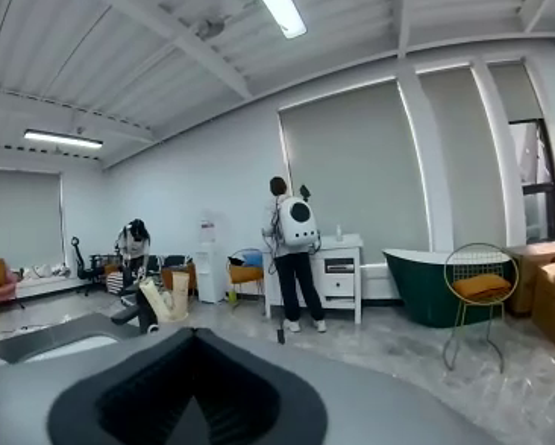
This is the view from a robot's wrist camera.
Q: What's the range from the camera to the point at (278, 96)?
(A) 203 cm
(B) 138 cm
(C) 443 cm
(D) 300 cm
A: D
Q: How far into the scene is the point at (20, 67), counting from the camera?
(A) 102 cm
(B) 60 cm
A: A
Q: What's the range from the camera to the point at (348, 142)?
(A) 284 cm
(B) 616 cm
(C) 131 cm
A: A
Q: Distance, the point at (184, 94) to the point at (18, 271)?
(A) 281 cm
(B) 679 cm
(C) 437 cm
A: C
Q: What distance separates the point at (18, 271) from the camera?
(A) 237 cm
(B) 345 cm
(C) 163 cm
(D) 503 cm
A: A
Q: How far away does the point at (184, 94) sit from the point where this was shot?
(A) 265 cm
(B) 1096 cm
(C) 2231 cm
(D) 539 cm
A: A
Q: How far does the point at (20, 67) sit from the point at (278, 96)?
(A) 313 cm
(B) 633 cm
A: A
